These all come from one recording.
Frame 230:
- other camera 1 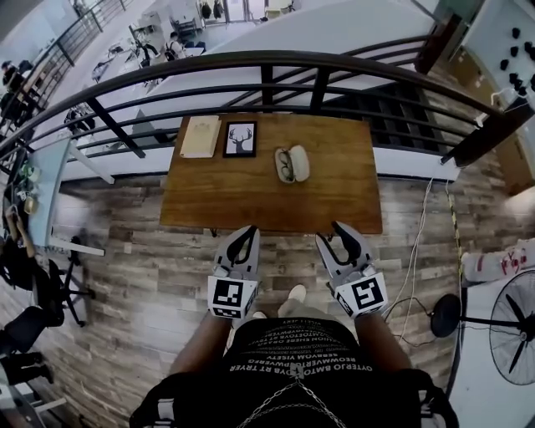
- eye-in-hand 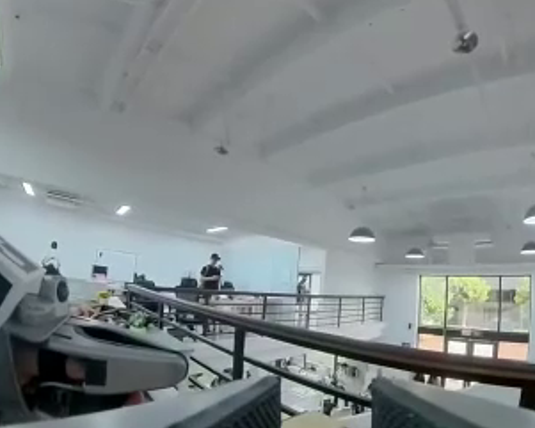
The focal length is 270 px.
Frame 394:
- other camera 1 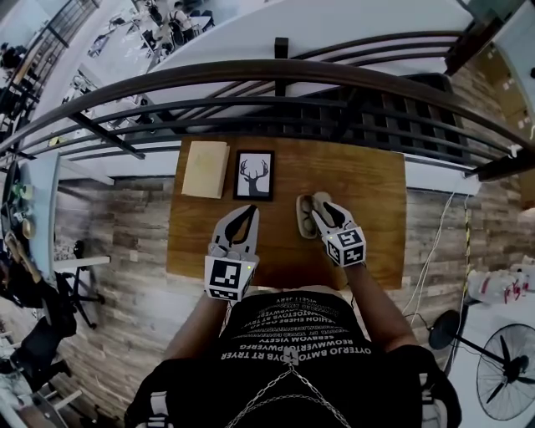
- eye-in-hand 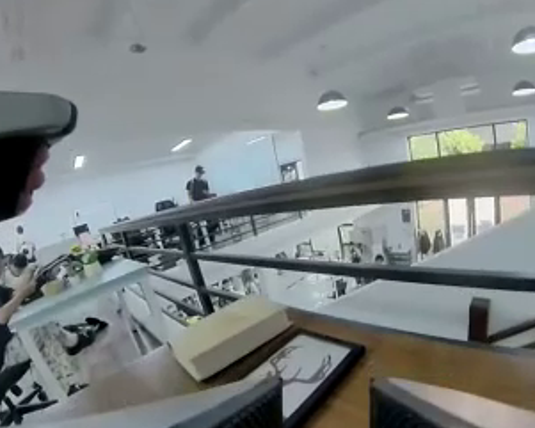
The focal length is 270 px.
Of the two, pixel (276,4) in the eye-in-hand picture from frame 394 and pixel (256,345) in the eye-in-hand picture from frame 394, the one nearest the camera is pixel (256,345) in the eye-in-hand picture from frame 394.
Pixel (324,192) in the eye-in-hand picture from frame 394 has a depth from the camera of 0.59 meters.
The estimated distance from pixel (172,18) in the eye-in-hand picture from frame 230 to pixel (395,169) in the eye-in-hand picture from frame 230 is 4.15 meters.
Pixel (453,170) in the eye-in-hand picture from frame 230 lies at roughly 4.37 meters from the camera.
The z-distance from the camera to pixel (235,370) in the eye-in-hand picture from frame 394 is 0.42 meters.
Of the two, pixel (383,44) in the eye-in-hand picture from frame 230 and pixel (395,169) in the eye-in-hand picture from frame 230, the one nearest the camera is pixel (383,44) in the eye-in-hand picture from frame 230.
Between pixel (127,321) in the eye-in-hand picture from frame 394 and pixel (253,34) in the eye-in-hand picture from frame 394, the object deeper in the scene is pixel (253,34) in the eye-in-hand picture from frame 394.
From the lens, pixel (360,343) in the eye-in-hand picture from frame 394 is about 0.40 meters away.
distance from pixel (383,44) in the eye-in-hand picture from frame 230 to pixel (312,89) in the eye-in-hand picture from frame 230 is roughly 1.14 meters
